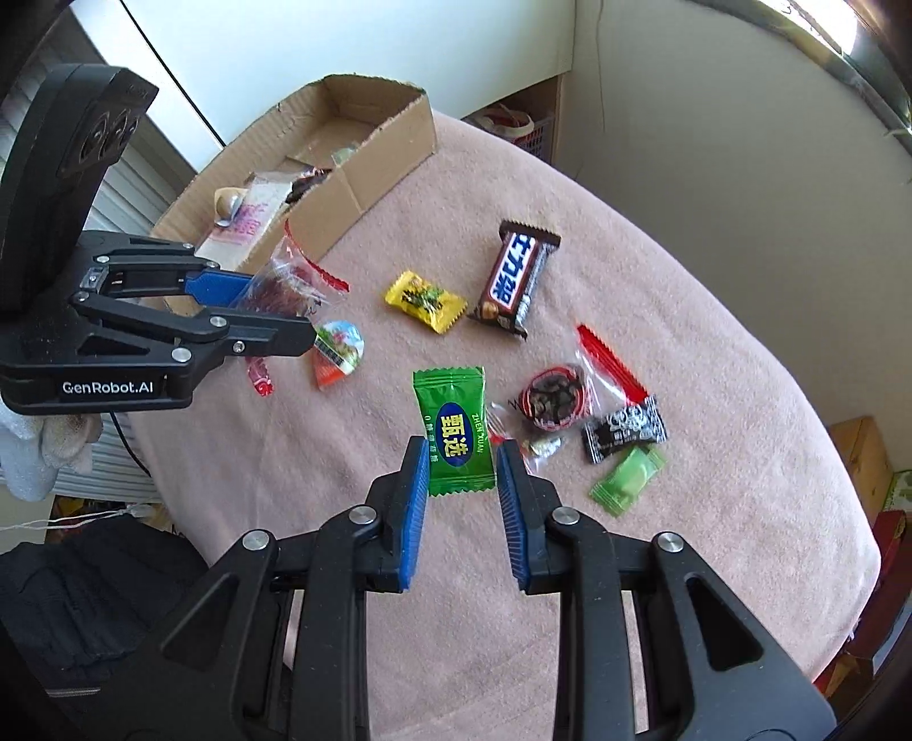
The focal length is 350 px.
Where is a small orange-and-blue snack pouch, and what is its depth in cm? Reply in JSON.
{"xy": [337, 351], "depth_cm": 20.7}
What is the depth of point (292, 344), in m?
0.141
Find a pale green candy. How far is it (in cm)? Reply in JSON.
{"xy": [627, 479], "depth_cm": 17.4}
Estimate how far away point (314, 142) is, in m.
0.297
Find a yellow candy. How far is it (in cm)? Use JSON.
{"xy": [424, 300], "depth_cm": 21.8}
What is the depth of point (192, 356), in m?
0.086
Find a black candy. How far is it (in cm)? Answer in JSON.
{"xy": [624, 430], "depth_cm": 17.8}
